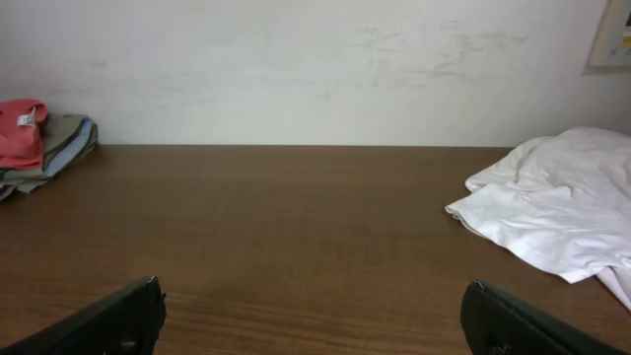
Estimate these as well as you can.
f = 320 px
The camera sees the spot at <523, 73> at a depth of 499 mm.
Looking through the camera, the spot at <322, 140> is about 613 mm away.
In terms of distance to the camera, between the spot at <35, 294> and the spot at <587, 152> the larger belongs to the spot at <587, 152>.
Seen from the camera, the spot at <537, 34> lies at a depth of 471 mm.
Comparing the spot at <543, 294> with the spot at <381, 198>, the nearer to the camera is the spot at <543, 294>.
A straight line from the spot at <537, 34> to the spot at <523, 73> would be 57 mm long.
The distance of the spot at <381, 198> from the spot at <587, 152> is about 318 mm.
